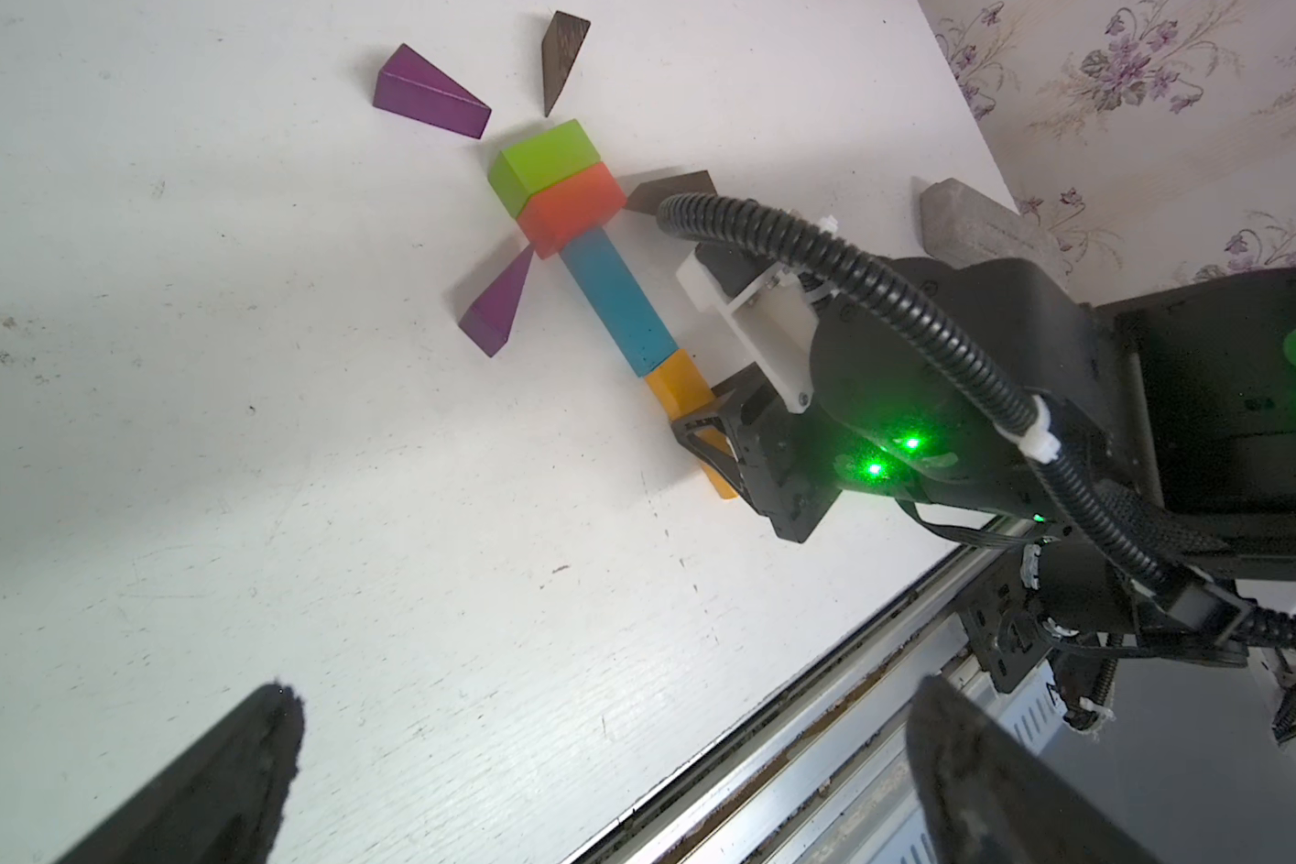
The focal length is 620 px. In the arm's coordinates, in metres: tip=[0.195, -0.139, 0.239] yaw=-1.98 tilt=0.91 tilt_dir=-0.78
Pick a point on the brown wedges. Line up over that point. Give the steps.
Brown wedges: pixel (562, 60)
Spot straight below the gripper: (401, 643)
Gap right in the image: about 0.063 m
Gap up in the image: about 0.330 m
Image right, in the arm's axes = (cos(yaw), sin(yaw)) = (cos(-1.98), sin(-1.98)) = (-0.398, -0.917)
Image up, in the arm's axes = (-sin(yaw), cos(yaw)) = (0.917, -0.398)
Move = gap right * image right + gap up * image up = 0.063 * (-0.398, -0.917) + 0.330 * (0.917, -0.398) = (0.278, -0.189) m
Goal = tip + move = (0.195, -0.139) + (0.278, -0.189) = (0.473, -0.328) m
Length of the move = sqrt(0.278^2 + (-0.189)^2) = 0.336 m
Lined up to begin with (within 0.02 m)? 0.336 >= 0.02, so no
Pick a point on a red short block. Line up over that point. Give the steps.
Red short block: pixel (570, 212)
Spot straight below the gripper: (401, 643)
Gap right in the image: about 0.068 m
Gap up in the image: about 0.220 m
Image right, in the arm's axes = (cos(yaw), sin(yaw)) = (cos(-1.98), sin(-1.98)) = (-0.398, -0.917)
Image up, in the arm's axes = (-sin(yaw), cos(yaw)) = (0.917, -0.398)
Move = gap right * image right + gap up * image up = 0.068 * (-0.398, -0.917) + 0.220 * (0.917, -0.398) = (0.175, -0.150) m
Goal = tip + move = (0.195, -0.139) + (0.175, -0.150) = (0.370, -0.289) m
Length of the move = sqrt(0.175^2 + (-0.150)^2) = 0.230 m
Lined up to begin with (within 0.02 m)? 0.230 >= 0.02, so no
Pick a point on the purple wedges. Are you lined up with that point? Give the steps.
Purple wedges: pixel (431, 92)
Spot straight below the gripper: (401, 643)
Gap right in the image: about -0.018 m, after correcting for the viewing angle (in raw pixels, the point is right of the landing spot)
Gap up in the image: about 0.269 m
Image right, in the arm's axes = (cos(yaw), sin(yaw)) = (cos(-1.98), sin(-1.98)) = (-0.398, -0.917)
Image up, in the arm's axes = (-sin(yaw), cos(yaw)) = (0.917, -0.398)
Move = gap right * image right + gap up * image up = -0.018 * (-0.398, -0.917) + 0.269 * (0.917, -0.398) = (0.254, -0.091) m
Goal = tip + move = (0.195, -0.139) + (0.254, -0.091) = (0.449, -0.230) m
Length of the move = sqrt(0.254^2 + (-0.091)^2) = 0.270 m
Lined up (within 0.02 m)? 0.270 >= 0.02, so no
